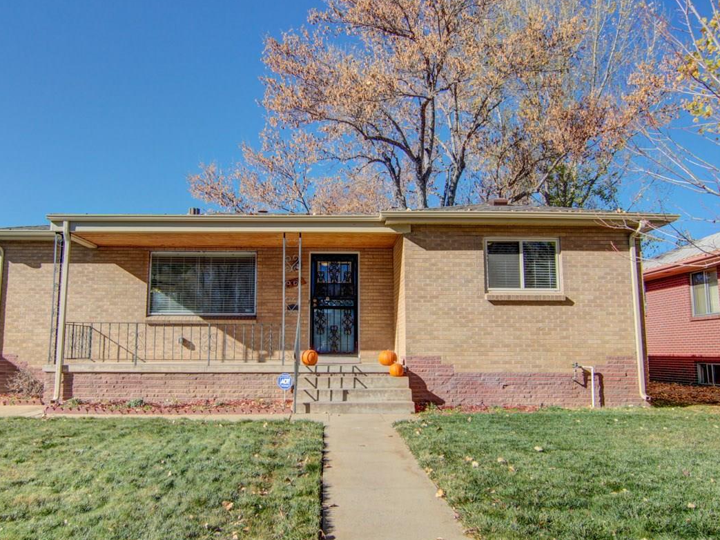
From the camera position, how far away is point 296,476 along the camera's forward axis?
197 inches

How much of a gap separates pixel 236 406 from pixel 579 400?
19.5 ft

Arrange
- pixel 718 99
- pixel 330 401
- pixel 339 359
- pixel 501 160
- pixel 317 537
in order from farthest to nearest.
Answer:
pixel 501 160 > pixel 339 359 > pixel 330 401 > pixel 718 99 > pixel 317 537

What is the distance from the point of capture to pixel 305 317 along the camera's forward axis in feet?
37.6

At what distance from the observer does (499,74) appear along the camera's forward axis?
59.3 ft

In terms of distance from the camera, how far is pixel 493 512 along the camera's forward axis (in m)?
4.06

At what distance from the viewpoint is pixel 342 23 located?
1811cm

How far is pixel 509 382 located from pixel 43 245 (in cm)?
950

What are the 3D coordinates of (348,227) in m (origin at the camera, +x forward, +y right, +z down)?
(10.29, -0.21, -0.77)

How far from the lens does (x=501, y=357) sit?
10.1 m

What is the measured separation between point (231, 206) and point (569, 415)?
14748 millimetres

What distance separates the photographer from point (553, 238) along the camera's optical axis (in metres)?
10.4

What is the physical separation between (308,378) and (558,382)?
4.38 metres

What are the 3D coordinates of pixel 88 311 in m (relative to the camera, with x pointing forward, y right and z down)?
(11.16, -5.50, 0.83)

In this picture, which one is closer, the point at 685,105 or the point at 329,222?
the point at 685,105

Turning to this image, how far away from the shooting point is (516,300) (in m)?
10.2

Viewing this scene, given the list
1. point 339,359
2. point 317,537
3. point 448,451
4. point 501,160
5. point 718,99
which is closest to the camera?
point 317,537

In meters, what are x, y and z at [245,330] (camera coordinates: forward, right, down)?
(11.44, -2.35, 1.23)

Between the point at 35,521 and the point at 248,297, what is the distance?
8011 mm

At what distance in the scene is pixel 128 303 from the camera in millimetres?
11278

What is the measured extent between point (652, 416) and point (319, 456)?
5680mm

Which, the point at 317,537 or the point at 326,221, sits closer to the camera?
the point at 317,537

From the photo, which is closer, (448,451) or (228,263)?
(448,451)
